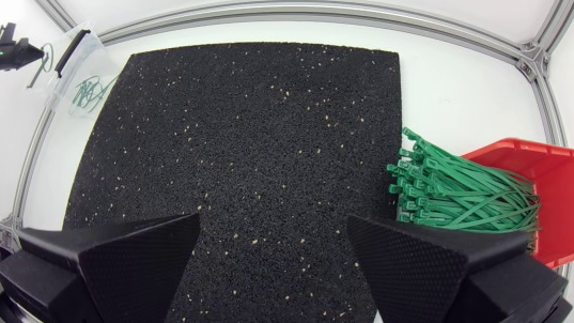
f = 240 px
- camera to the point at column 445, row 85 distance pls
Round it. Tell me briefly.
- From the lens, the point at column 445, row 85 is about 13 in away.
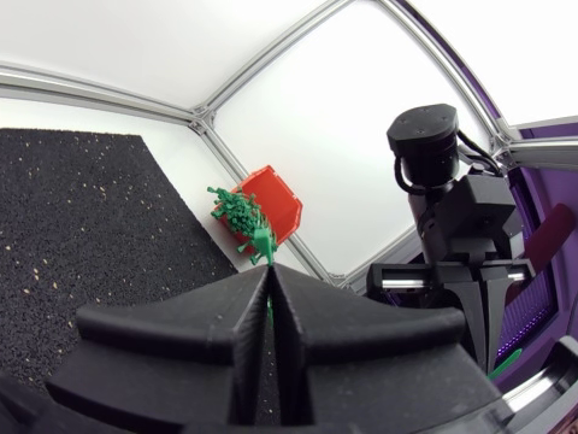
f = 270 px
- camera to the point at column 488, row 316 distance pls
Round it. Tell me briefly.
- From the lens, the point at column 488, row 316 is about 6 in away.
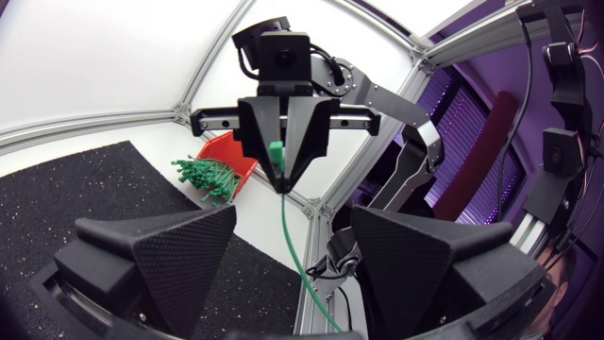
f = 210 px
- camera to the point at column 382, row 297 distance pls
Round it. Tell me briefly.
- From the lens, the point at column 382, row 297 is about 2 in away.
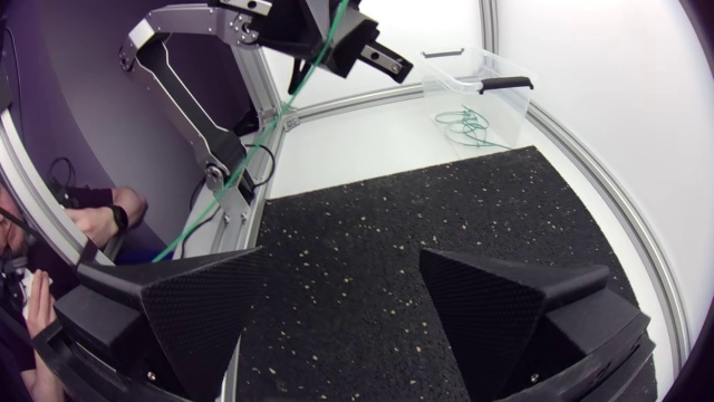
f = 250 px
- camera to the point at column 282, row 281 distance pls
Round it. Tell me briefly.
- From the lens, the point at column 282, row 281 is about 14 in away.
